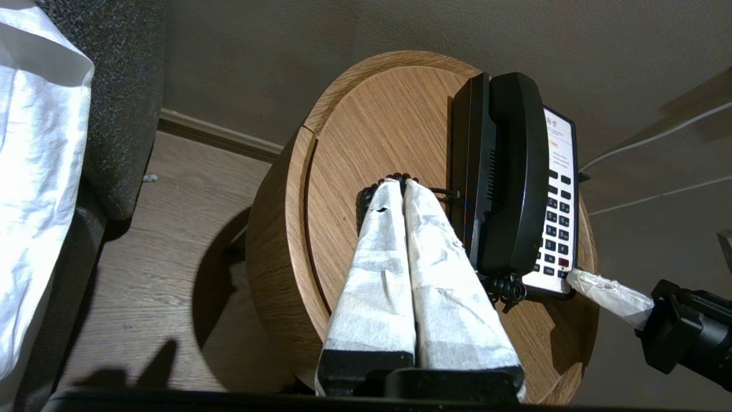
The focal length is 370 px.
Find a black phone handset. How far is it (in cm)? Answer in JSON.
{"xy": [499, 156], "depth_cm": 35.9}
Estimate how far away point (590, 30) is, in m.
0.495
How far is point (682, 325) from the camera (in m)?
0.300
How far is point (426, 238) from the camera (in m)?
0.095
